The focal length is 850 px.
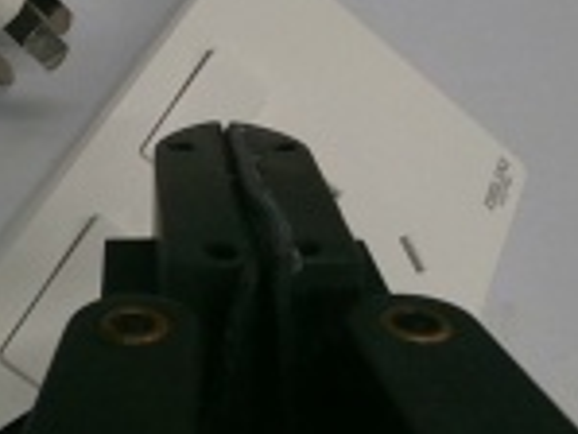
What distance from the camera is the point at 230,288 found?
3.18 inches

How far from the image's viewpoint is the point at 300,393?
81 mm

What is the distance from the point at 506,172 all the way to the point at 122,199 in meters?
0.093

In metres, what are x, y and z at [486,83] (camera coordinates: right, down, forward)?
(0.053, -0.037, 0.241)

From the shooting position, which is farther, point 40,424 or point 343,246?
point 343,246

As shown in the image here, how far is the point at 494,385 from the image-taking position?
0.070 metres

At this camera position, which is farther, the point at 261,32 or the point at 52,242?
the point at 261,32

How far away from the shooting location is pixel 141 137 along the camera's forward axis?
0.147m

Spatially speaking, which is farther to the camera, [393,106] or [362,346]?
[393,106]

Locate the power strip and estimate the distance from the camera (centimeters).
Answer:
[401,141], 18.0 centimeters

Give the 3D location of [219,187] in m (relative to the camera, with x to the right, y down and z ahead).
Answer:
(-0.008, -0.003, 0.093)

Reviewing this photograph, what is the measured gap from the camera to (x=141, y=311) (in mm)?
74

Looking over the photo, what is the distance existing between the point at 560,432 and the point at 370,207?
0.347 feet

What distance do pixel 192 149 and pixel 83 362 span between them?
0.040 m

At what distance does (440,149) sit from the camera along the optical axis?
18.6cm

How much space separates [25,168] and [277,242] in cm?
9.2

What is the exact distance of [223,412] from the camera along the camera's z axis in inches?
3.21

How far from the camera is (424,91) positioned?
18.9 cm
